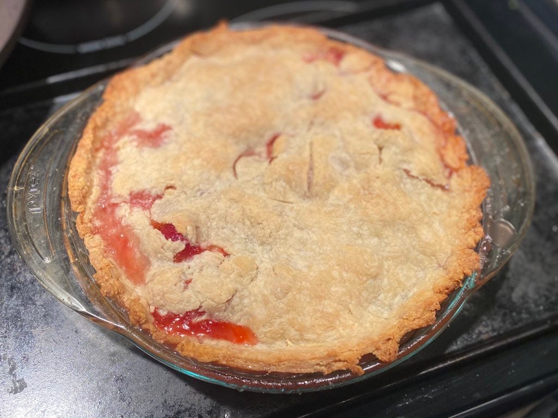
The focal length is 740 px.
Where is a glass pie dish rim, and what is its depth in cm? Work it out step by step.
Pixel: (222, 370)
Edges: (30, 265), (514, 249)
Size in the image = √((514 - 30)² + (265 - 249)²) = 484 px
Actual size ≈ 25.3 cm
Distance = focal length × actual size / size in the image = 740 × 25.3 / 484 = 38.7 cm
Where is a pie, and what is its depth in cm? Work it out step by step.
Pixel: (276, 201)
Edges: (72, 168), (480, 235)
Size in the image = √((480 - 72)² + (235 - 168)²) = 413 px
Actual size ≈ 23.3 cm
Distance = focal length × actual size / size in the image = 740 × 23.3 / 413 = 41.7 cm
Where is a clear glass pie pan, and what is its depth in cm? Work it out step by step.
Pixel: (85, 297)
Edges: (14, 242), (534, 195)
Size in the image = √((534 - 14)² + (242 - 195)²) = 522 px
Actual size ≈ 29.3 cm
Distance = focal length × actual size / size in the image = 740 × 29.3 / 522 = 41.5 cm
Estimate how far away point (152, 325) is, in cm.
38.0
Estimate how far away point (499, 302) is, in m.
0.441
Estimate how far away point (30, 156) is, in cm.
42.7
